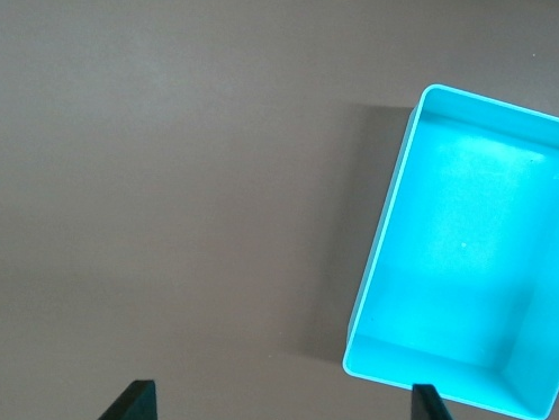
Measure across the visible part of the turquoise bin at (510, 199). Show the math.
Real size ≈ 31.7 cm
Edges: (452, 398), (537, 111)
Apparent size = √((537 − 452)² + (398 − 111)²) = 299 px
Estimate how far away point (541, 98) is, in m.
0.524
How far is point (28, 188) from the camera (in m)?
0.557
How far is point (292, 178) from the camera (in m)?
0.547
